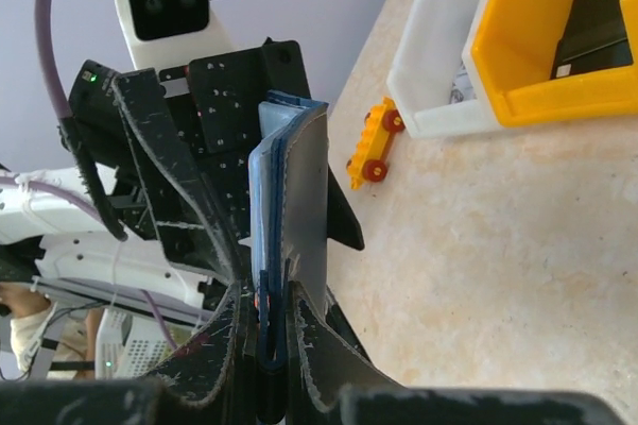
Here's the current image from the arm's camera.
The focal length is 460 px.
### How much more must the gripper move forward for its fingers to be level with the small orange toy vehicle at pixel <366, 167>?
approx. 33.3 centimeters

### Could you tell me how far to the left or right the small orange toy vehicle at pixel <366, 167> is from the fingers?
10.5 centimeters right

